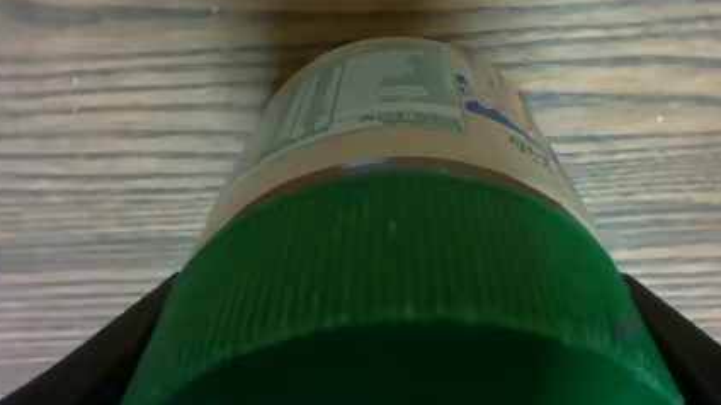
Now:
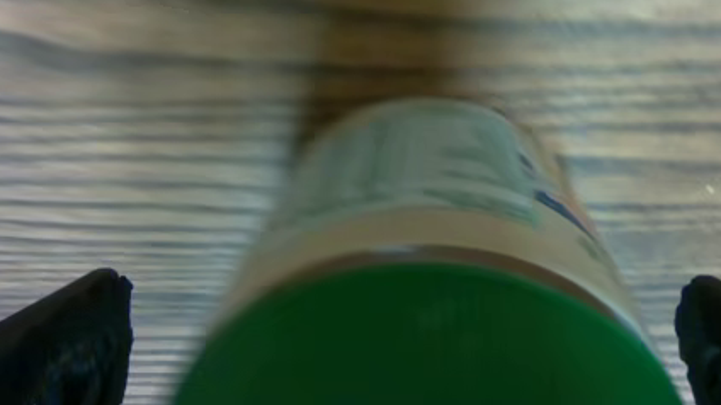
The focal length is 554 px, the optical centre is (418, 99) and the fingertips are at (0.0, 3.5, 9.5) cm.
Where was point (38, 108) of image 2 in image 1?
[20, 63]
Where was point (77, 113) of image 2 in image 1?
[58, 67]
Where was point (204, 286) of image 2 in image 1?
[189, 229]
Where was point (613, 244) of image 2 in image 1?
[571, 174]
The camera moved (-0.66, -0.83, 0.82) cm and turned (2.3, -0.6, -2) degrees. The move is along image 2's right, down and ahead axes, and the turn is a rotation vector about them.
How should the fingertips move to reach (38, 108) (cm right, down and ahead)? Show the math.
In image 1: (20, 63)
Lens distortion: small
Corrected for the turn = (20, 63) rotated by (-2.3, 0.6, 2) degrees = (31, 72)
Shift in y = 72 − 108 = -36 px
Pixels from centre = 72 − 99 = -27 px
Depth = (focal length × move down − pixels from centre × move ahead) ÷ shift = (554 × (-0.83) − (-27) × 0.82) ÷ (-36) = (-459.82 − (-22.14)) ÷ (-36) = -437.68 ÷ (-36) = 12.2 cm
Right of the camera = (x − centre x) × depth ÷ focal length = (38 − 418) × 12.2 ÷ 554 = -8.4 cm
Down from the camera = (y − centre y) × depth ÷ focal length = (108 − 99) × 12.2 ÷ 554 = 0.2 cm
Offset = (right, down, depth) − fingertips = (-8.4, 0.2, 12.2) − (0.0, 3.5, 9.5) = (-8.4, -3.3, 2.7) cm
Between the fingers? no
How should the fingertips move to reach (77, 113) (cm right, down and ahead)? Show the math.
In image 1: (58, 67)
Lens distortion: small
Corrected for the turn = (58, 67) rotated by (-2.3, 0.6, 2) degrees = (68, 77)
Shift in y = 77 − 113 = -36 px
Pixels from centre = 77 − 99 = -22 px
Depth = (focal length × move down − pixels from centre × move ahead) ÷ shift = (554 × (-0.83) − (-22) × 0.82) ÷ (-36) = (-459.82 − (-18.04)) ÷ (-36) = -441.78 ÷ (-36) = 12.3 cm
Right of the camera = (x − centre x) × depth ÷ focal length = (77 − 418) × 12.3 ÷ 554 = -7.6 cm
Down from the camera = (y − centre y) × depth ÷ focal length = (113 − 99) × 12.3 ÷ 554 = 0.3 cm
Offset = (right, down, depth) − fingertips = (-7.6, 0.3, 12.3) − (0.0, 3.5, 9.5) = (-7.6, -3.2, 2.8) cm
Between the fingers? no
